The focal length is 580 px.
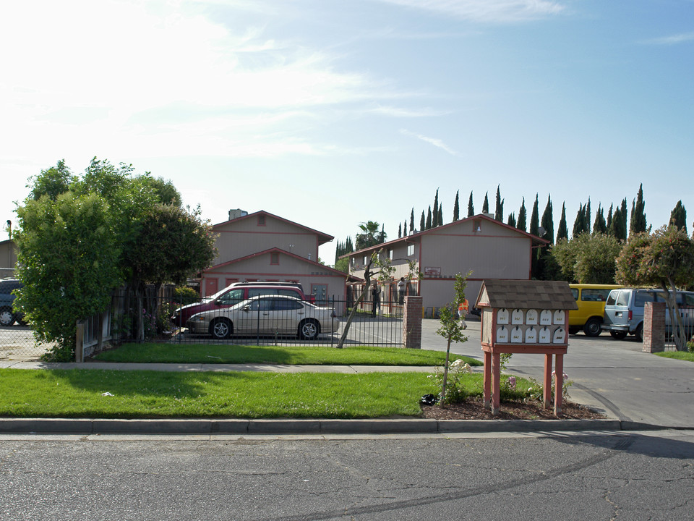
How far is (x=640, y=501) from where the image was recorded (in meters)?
5.28

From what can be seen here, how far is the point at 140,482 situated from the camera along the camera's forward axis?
5431mm

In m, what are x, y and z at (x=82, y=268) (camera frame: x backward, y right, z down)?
(-11.99, -5.45, 0.17)

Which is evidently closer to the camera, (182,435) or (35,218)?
(182,435)

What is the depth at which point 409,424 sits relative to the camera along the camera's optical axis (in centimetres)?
790

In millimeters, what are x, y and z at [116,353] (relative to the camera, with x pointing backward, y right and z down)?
(-12730, -5032, 2031)

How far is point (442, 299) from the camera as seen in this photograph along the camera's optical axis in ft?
130

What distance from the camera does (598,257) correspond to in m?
44.6

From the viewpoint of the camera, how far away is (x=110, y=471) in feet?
18.8

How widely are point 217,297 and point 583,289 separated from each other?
50.3 feet

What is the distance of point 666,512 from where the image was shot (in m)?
5.00

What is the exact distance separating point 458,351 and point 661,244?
7.22m

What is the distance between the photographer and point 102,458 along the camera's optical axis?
617 centimetres

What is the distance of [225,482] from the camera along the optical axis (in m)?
5.52

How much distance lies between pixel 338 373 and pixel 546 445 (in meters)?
4.66

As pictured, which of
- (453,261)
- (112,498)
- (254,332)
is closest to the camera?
(112,498)

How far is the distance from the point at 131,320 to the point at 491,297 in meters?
10.4

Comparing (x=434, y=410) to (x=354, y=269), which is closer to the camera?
(x=434, y=410)

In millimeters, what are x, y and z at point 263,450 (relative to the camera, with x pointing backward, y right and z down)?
(-6672, -956, 2175)

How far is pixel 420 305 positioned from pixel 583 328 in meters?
13.0

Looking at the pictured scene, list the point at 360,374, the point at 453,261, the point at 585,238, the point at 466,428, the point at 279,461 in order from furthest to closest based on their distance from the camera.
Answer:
the point at 585,238
the point at 453,261
the point at 360,374
the point at 466,428
the point at 279,461

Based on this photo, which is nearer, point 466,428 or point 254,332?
point 466,428

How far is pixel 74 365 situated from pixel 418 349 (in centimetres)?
801
